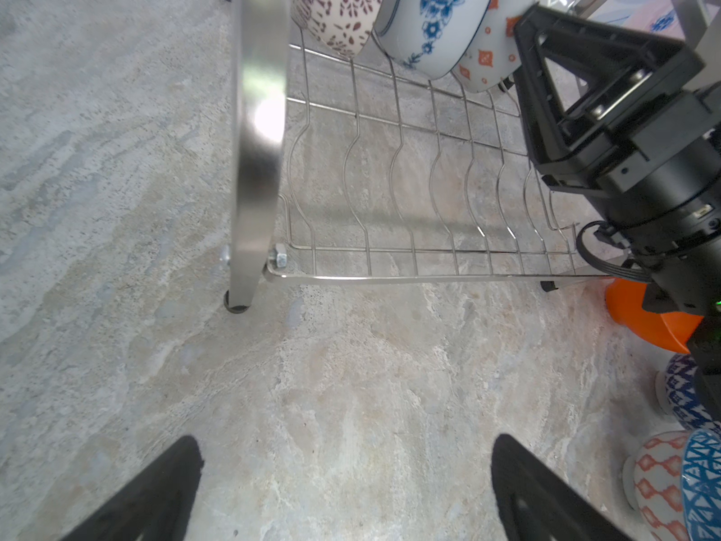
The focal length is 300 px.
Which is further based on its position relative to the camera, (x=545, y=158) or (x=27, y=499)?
(x=545, y=158)

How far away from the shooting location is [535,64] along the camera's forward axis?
185mm

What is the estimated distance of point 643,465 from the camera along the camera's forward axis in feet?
0.94

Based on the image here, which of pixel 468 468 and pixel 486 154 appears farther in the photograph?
pixel 486 154

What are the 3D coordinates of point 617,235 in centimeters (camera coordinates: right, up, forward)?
(16.4, 2.1, 20.2)

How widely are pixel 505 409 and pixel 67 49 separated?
39.0 centimetres

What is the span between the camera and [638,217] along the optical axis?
0.19 metres

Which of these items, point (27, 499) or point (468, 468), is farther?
point (468, 468)

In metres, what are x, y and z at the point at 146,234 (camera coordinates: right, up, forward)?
(-0.125, 0.019, 0.171)

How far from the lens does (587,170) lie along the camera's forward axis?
0.575 ft

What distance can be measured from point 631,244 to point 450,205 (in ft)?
0.43

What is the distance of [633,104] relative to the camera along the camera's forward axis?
165 millimetres

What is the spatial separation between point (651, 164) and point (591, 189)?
0.03m

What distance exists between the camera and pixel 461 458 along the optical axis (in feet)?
0.77

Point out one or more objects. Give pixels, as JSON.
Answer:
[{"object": "plain orange bowl", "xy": [641, 318]}]

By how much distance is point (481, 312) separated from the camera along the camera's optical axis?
10.93 inches

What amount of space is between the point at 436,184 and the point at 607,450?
0.30m

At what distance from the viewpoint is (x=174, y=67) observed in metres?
0.20
